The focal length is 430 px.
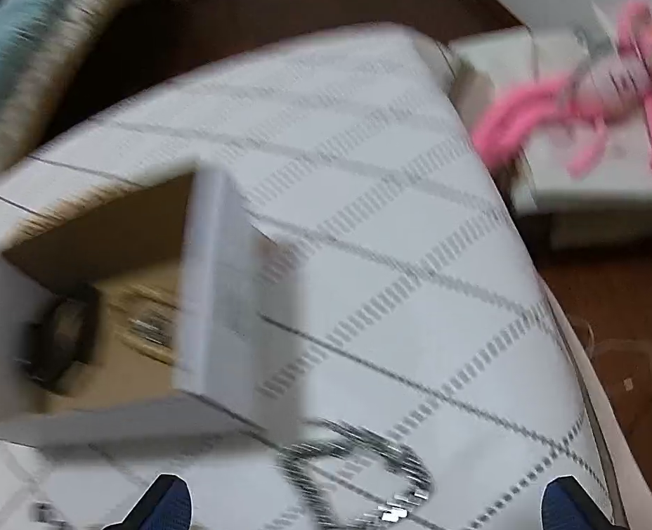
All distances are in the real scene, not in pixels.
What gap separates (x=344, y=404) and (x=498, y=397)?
0.245ft

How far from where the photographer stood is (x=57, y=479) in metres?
0.213

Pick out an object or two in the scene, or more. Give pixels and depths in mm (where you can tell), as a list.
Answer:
- pink plush toy (594, 76): 554 mm
- silver chain bracelet (359, 488)

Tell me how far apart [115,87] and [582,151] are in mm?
1491

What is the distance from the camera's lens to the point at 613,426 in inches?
8.28

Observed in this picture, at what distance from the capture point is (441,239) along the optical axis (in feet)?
0.778

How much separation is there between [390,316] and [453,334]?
3.3 cm

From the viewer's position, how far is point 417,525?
0.537 ft

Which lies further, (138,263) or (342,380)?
(138,263)

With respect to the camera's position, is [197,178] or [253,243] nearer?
[197,178]

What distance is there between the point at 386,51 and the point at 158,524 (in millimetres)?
378

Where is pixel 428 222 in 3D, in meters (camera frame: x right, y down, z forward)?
(0.058, -0.026, 0.245)

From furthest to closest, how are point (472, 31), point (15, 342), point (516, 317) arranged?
point (472, 31)
point (15, 342)
point (516, 317)

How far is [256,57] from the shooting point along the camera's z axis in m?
0.390

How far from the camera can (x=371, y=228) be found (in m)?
0.251

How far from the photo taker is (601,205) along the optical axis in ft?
1.733

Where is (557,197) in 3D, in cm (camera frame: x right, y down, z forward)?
(30.9, -10.5, 52.9)

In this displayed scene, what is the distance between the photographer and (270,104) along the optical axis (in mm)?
339
